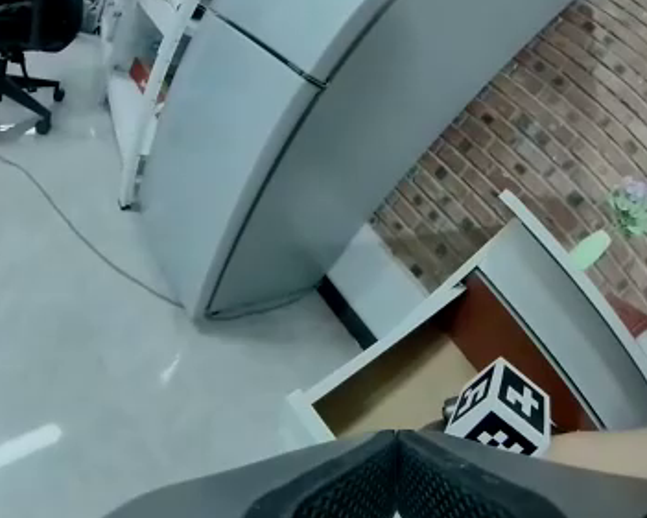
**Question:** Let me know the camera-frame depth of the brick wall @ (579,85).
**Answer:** 0.573m.

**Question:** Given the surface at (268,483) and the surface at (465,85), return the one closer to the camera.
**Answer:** The surface at (268,483).

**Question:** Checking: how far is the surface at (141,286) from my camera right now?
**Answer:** 0.853m.

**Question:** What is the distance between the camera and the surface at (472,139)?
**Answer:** 0.814m.

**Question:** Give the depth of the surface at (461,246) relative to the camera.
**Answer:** 0.867m.

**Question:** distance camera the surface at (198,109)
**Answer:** 0.649m.

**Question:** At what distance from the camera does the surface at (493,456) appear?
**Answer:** 0.064m.

